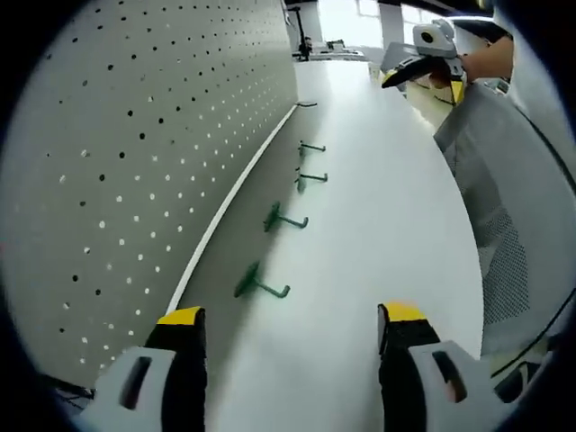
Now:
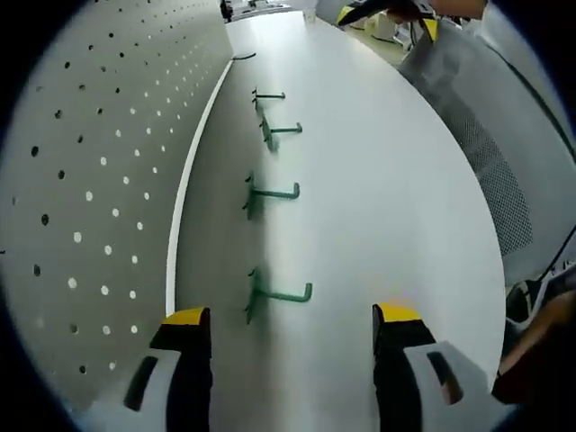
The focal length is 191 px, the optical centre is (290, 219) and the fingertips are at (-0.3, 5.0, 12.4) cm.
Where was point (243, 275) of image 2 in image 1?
[245, 265]
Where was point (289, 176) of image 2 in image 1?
[304, 211]
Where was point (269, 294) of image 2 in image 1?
[259, 284]
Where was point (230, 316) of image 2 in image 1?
[224, 288]
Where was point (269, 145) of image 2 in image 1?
[298, 186]
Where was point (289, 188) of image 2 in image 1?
[300, 219]
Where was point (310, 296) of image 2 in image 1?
[286, 295]
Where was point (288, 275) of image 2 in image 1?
[276, 276]
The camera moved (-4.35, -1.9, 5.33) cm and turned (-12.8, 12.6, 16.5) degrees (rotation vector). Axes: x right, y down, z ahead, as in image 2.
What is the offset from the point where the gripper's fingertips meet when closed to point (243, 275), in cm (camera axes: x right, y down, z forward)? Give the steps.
Same point in image 1: (245, 265)
Lens distortion: small
Corrected for the turn = (245, 265) rotated by (12.8, -12.6, -16.5) degrees = (210, 241)
Disparity in y = 241 − 275 = -34 px
Pixels from centre = 241 − 219 = 22 px
Depth = (focal length × move down − pixels from centre × move ahead) ÷ disparity = (191 × (-1.9) − 22 × 5.33) ÷ (-34) = (-362.9 − 117.26) ÷ (-34) = -480.16 ÷ (-34) = 14.1 cm
Right of the camera ≈ -3.7 cm
Down from the camera ≈ 4.4 cm
From the fingertips = (right, down, depth) − fingertips = (-3.7, 4.4, 14.1) − (-0.3, 5.0, 12.4) = (-3.4, -0.6, 1.7) cm
Is that point where the fingertips would close? no
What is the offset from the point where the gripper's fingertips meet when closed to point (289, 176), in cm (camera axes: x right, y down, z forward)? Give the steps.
Same point in image 1: (304, 211)
Lens distortion: small
Corrected for the turn = (304, 211) rotated by (12.8, -12.6, -16.5) degrees = (253, 170)
Disparity in x = 253 − 289 = -36 px
Pixels from centre = 253 − 290 = -37 px
Depth = (focal length × move right − pixels from centre × move ahead) ÷ disparity = (191 × (-4.35) − (-37) × 5.33) ÷ (-36) = (-830.85 − (-197.21)) ÷ (-36) = -633.64 ÷ (-36) = 17.6 cm
Right of the camera = (x − centre x) × depth ÷ focal length = (289 − 290) × 17.6 ÷ 191 = -0.1 cm
Down from the camera = (y − centre y) × depth ÷ focal length = (176 − 219) × 17.6 ÷ 191 = -4.0 cm
From the fingertips = (right, down, depth) − fingertips = (-0.1, -4.0, 17.6) − (-0.3, 5.0, 12.4) = (0.2, -9.0, 5.2) cm
Is that point where the fingertips would close? no
